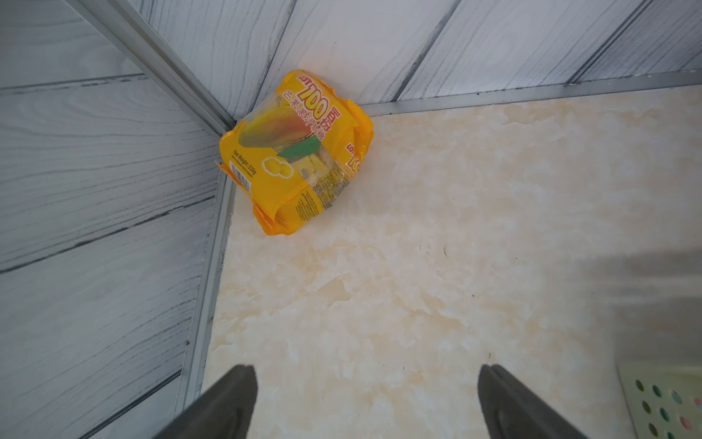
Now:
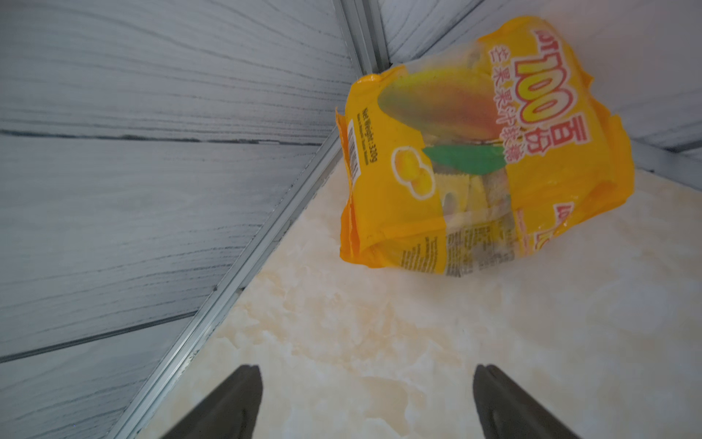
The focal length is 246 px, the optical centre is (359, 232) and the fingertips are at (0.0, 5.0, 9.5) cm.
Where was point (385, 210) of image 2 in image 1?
[274, 191]
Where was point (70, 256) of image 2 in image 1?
[71, 350]
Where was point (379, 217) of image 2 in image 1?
[273, 197]
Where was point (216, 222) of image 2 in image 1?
[165, 284]
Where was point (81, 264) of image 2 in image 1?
[80, 354]
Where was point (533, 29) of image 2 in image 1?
[297, 77]
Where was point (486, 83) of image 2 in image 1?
[290, 109]
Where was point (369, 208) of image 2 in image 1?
[265, 196]
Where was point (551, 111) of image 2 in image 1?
[323, 109]
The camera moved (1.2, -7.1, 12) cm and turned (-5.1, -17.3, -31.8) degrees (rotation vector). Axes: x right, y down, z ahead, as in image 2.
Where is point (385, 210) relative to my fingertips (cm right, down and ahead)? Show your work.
Same point in image 1: (274, 191)
Lens distortion: small
Without the rotation = (274, 191) rotated by (5.1, 17.3, 31.8) degrees = (386, 153)
Shift in y = 153 - 210 = -57 px
Pixels from centre = 153 - 232 = -79 px
Depth = (focal length * move down - pixels from centre * move ahead) / shift = (246 * (-7.1) - (-79) * 12) / (-57) = (-1746.6 - (-948)) / (-57) = -798.6 / (-57) = 14.0 cm
Right of the camera = (x - centre x) * depth / focal length = (385 - 359) * 14.0 / 246 = 1.5 cm
Down from the camera = (y - centre y) * depth / focal length = (210 - 232) * 14.0 / 246 = -1.3 cm
Offset = (right, down, depth) - fingertips = (1.5, -1.3, 14.0) - (0.0, 5.0, 9.5) = (1.5, -6.3, 4.5) cm
Would closing now pinch that exact spot? no
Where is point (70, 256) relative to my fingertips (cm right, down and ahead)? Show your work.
Same point in image 1: (71, 350)
Lens distortion: small
Without the rotation = (71, 350) rotated by (5.1, 17.3, 31.8) degrees = (196, 192)
Shift in x = 196 - 70 = 126 px
Pixels from centre = 196 - 359 = -163 px
Depth = (focal length * move right - pixels from centre * move ahead) / shift = (246 * 1.2 - (-163) * 12) / 126 = (295.2 - (-1956)) / 126 = 2251.2 / 126 = 17.9 cm
Right of the camera ≈ -21.2 cm
Down from the camera ≈ 1.6 cm
Offset = (right, down, depth) - fingertips = (-21.2, 1.6, 17.9) - (0.0, 5.0, 9.5) = (-21.2, -3.4, 8.4) cm
Would closing now pinch that exact spot? no
